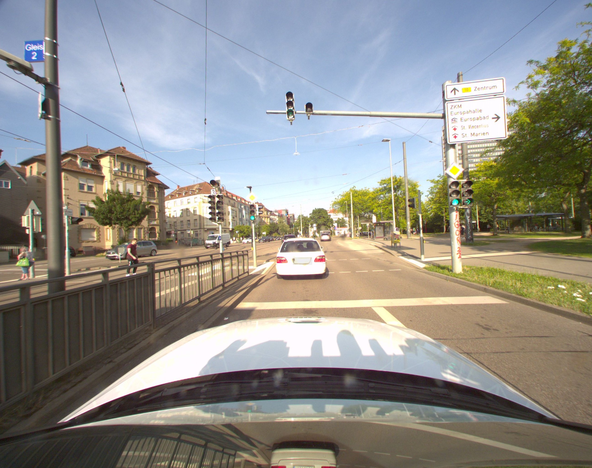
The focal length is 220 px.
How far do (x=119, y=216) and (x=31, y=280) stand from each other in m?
34.7

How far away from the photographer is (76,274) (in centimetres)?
214

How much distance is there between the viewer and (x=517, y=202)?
13.8 metres

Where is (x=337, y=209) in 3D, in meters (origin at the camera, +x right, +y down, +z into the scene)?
(10.25, -6.44, 61.37)

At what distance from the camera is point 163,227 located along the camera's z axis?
44.8m

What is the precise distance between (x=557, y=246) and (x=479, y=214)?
183ft

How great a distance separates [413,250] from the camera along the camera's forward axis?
1491cm

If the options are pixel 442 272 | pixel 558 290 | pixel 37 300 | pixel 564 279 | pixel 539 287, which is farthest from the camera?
pixel 442 272

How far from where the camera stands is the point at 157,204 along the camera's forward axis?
4201 centimetres

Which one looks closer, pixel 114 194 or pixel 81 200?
pixel 114 194

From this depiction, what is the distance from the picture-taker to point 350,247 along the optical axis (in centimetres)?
2234

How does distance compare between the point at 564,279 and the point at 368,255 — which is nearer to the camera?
the point at 564,279

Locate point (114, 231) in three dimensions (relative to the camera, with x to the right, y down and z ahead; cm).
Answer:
(-2975, -20, 3545)

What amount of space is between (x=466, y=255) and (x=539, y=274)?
5266mm

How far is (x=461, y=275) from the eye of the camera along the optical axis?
6.91 m

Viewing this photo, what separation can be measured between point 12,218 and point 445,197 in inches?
3239

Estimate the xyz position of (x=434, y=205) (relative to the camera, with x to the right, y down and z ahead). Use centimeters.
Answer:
(2398, -474, 3960)

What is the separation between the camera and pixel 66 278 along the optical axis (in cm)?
205

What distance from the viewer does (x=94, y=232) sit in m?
34.9

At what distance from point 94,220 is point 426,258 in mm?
37094

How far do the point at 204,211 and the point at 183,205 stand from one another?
9.32 metres

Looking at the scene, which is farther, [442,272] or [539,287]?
[442,272]

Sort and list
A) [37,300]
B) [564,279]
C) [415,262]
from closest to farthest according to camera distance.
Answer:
1. [37,300]
2. [564,279]
3. [415,262]
